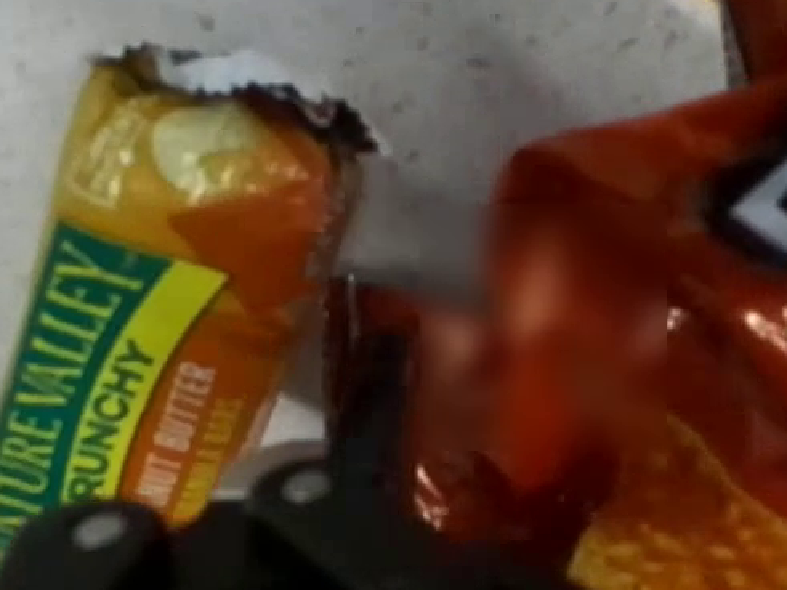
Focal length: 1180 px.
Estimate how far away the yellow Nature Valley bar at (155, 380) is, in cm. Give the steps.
Real size: about 3.7 cm
Edge pixels: (18, 338), (266, 415)
Apparent size = sqrt((266 - 18)^2 + (415 - 338)^2) = 260 px
Distance from the camera = focal length * real size / apparent size = 1180 * 3.7 / 260 = 16.8 cm
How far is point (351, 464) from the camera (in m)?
0.122
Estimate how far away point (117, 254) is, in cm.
16.1
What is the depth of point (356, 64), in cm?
18.2
